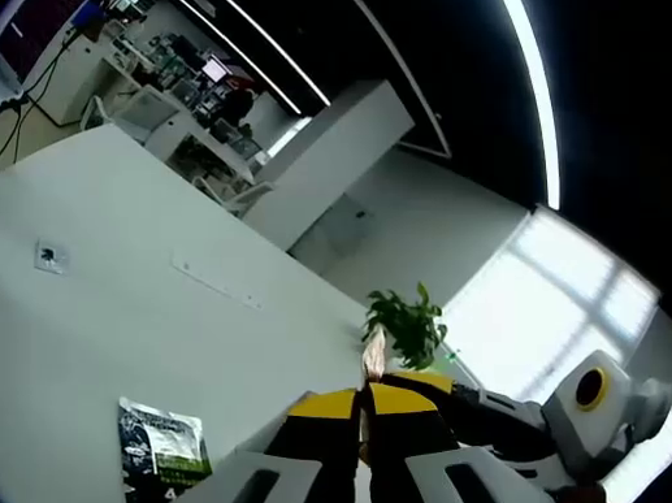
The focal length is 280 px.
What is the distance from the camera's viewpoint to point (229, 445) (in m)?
0.290

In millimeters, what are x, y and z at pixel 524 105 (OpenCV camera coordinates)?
(1654, -1332, 1781)

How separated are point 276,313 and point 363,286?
8.074 feet

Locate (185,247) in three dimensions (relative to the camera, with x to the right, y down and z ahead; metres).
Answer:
(-0.386, -0.012, 0.629)

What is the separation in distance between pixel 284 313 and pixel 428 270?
2286 mm

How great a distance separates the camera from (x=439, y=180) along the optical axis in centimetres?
331.3

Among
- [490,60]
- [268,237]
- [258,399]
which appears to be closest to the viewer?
[258,399]

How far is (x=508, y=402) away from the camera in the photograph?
0.149 meters

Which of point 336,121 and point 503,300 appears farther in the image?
point 336,121

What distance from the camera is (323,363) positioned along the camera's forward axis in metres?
0.730

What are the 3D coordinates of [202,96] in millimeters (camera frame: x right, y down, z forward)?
(-2165, -2458, 3511)

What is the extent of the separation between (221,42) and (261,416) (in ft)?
20.538

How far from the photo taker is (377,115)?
2951 millimetres

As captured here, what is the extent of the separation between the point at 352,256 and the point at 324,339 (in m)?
2.617

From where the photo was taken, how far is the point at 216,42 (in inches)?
157.75

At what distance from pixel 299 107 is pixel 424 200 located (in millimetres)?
3751

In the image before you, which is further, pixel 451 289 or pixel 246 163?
pixel 246 163

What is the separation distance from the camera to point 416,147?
148.07 inches

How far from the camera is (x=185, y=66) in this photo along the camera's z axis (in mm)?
3577

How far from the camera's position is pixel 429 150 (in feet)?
11.658

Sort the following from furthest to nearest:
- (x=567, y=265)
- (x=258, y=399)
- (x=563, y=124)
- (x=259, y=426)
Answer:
(x=567, y=265) → (x=563, y=124) → (x=258, y=399) → (x=259, y=426)

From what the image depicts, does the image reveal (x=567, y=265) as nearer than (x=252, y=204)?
Yes

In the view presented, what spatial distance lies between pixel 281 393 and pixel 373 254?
9.506 ft
